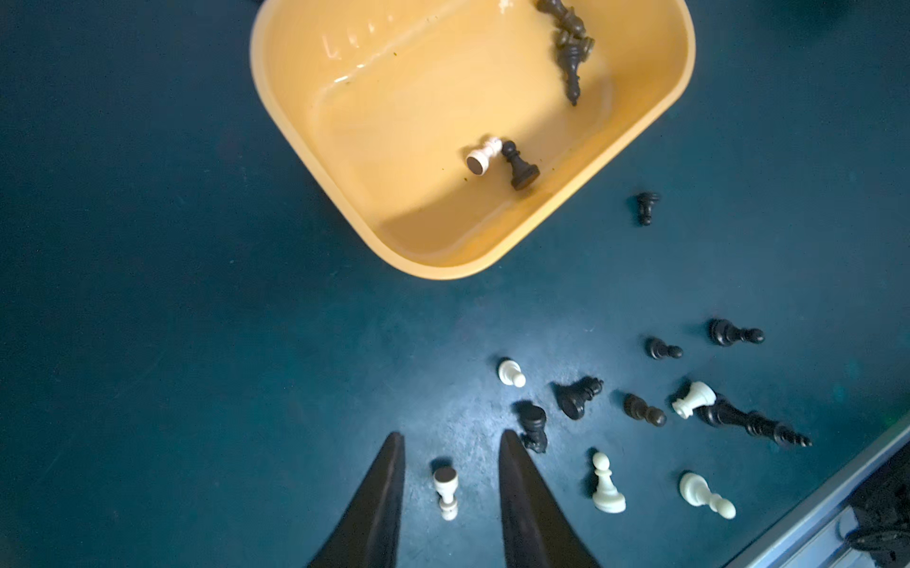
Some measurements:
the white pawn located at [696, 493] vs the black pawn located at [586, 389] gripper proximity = The black pawn.
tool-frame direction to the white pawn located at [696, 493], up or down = Down.
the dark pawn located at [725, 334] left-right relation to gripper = Right.
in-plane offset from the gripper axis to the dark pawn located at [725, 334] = Right 22.1 centimeters; down 6.6 centimeters.
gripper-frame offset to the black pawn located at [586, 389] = Right 9.8 centimeters; down 8.4 centimeters; forward 10.9 centimeters.
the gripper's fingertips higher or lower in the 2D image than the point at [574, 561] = Higher.
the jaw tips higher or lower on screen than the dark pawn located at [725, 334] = Lower.
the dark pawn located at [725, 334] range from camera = 25.6 centimeters.
